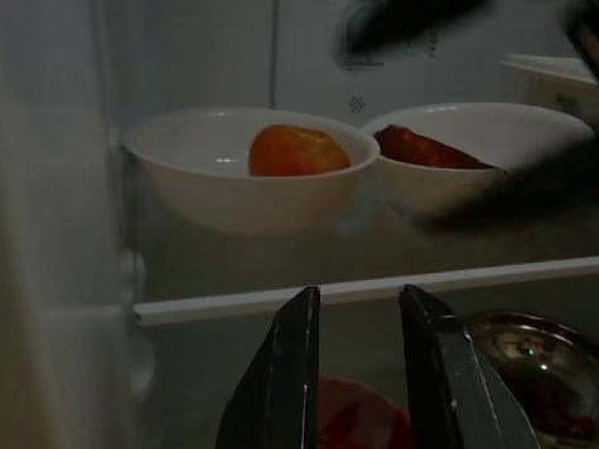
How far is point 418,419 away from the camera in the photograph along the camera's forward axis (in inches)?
3.21

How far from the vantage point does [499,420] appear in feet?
0.22

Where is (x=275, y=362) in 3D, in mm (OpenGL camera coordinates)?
(-4, -21, -78)

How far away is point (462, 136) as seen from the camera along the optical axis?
0.42m

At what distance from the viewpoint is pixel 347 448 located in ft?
1.32

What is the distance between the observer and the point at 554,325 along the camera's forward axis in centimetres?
49.5

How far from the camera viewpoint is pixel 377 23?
0.19 metres

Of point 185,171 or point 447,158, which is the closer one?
point 185,171

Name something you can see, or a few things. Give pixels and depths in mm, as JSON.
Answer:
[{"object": "sausage", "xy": [422, 150], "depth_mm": 375}, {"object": "orange fruit", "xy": [296, 149], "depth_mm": 310}, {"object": "white bowl", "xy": [240, 203], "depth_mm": 284}]

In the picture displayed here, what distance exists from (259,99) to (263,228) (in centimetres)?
22.7

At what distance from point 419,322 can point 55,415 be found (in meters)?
0.07

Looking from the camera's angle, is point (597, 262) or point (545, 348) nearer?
point (597, 262)

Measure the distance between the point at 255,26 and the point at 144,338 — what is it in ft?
1.04

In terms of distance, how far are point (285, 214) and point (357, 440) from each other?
0.23 m

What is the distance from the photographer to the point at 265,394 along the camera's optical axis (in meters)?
0.07

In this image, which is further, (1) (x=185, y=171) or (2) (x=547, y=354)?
(2) (x=547, y=354)

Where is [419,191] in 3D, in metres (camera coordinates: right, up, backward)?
(0.079, 0.021, -0.331)

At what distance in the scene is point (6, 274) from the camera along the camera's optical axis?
8.6 centimetres
